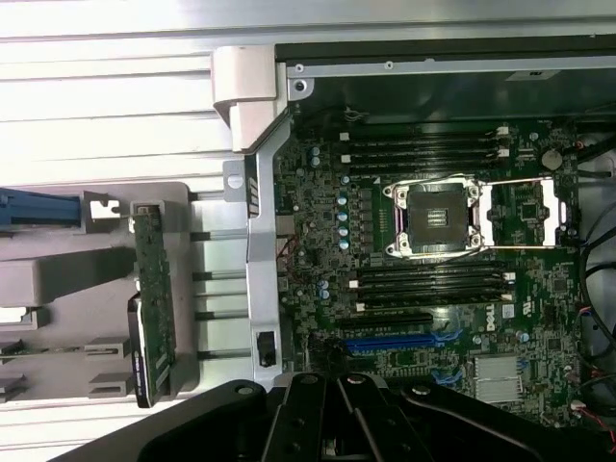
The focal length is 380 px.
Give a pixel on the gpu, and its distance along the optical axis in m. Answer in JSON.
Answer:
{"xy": [154, 297], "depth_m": 0.316}

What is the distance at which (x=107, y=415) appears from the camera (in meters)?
0.379

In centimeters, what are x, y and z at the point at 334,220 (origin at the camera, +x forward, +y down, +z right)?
(35.9, -1.4, 2.6)

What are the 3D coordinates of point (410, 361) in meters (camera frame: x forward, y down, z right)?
(0.366, 0.122, 0.100)

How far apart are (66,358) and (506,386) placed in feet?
1.412

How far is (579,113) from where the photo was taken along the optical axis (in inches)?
13.69

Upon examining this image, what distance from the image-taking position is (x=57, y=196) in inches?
11.94

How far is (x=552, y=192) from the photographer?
316 mm

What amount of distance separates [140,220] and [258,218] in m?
0.125

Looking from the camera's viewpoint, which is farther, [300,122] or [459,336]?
[459,336]

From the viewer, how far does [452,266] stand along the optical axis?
0.362 meters

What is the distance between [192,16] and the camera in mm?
369

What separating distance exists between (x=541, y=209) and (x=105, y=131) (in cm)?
43.4

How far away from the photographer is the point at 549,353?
0.371 metres

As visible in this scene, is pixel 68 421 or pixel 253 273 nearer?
pixel 253 273

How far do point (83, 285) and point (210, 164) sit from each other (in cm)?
15.8

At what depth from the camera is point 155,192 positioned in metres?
0.369

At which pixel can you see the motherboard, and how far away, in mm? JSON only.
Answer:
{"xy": [434, 289], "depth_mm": 362}

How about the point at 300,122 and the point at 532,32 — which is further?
the point at 532,32
